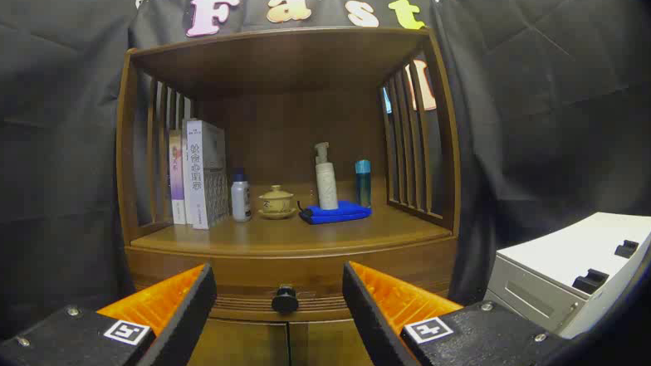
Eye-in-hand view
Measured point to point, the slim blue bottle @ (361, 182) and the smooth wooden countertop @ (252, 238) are 12.0 inches apart.
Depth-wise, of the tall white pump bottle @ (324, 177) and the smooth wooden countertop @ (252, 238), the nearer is the smooth wooden countertop.
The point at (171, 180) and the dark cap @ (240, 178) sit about 6.1 inches from each other.
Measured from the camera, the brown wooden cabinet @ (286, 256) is 14.8 inches away.
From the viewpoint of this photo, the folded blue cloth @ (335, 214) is 22.3 inches away.
